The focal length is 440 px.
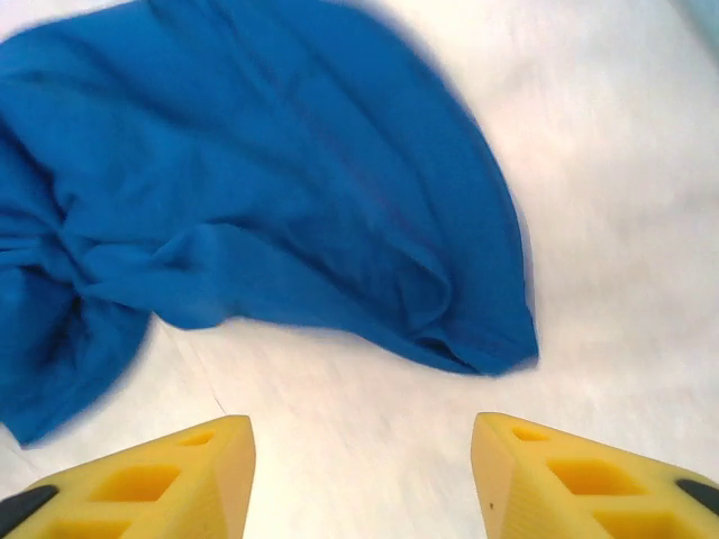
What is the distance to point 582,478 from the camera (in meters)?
0.071

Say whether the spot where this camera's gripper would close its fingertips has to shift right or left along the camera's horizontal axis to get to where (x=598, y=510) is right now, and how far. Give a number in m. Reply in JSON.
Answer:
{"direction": "right", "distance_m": 0.030}

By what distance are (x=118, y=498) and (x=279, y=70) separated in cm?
31.1

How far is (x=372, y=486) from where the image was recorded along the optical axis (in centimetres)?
22.6

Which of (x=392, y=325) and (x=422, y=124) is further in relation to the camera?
(x=422, y=124)

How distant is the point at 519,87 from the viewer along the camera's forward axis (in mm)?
287

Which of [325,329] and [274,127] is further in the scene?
[274,127]

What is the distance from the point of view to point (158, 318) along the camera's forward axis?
0.294 m

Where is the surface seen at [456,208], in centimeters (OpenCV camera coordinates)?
(6.1, -3.7, 26.3)

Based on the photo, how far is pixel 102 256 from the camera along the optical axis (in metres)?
0.281

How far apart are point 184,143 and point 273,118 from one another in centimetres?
6.2

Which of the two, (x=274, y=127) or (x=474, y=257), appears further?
(x=274, y=127)

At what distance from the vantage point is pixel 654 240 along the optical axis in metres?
0.233

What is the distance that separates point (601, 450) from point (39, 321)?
1.027 feet

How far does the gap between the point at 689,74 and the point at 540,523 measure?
0.304 meters

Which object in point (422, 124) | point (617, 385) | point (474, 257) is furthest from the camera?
point (422, 124)

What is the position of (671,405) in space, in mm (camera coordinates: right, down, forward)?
(149, 63, 205)

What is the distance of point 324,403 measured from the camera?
24.7 centimetres

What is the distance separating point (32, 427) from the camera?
27.7 cm

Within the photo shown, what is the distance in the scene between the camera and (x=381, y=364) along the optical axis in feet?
0.810

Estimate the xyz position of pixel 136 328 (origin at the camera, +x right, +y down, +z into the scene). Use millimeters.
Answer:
(-145, 38, 292)

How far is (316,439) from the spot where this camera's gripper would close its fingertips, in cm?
16.1

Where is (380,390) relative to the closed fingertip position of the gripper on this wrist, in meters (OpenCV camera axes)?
(0.013, 0.030, 0.149)

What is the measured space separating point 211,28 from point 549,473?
385mm

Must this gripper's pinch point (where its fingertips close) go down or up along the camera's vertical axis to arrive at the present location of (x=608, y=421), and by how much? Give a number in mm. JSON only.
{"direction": "down", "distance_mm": 37}

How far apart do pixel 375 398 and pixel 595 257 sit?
14.2 centimetres

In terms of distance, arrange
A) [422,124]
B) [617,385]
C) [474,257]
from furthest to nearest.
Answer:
[422,124] > [474,257] > [617,385]
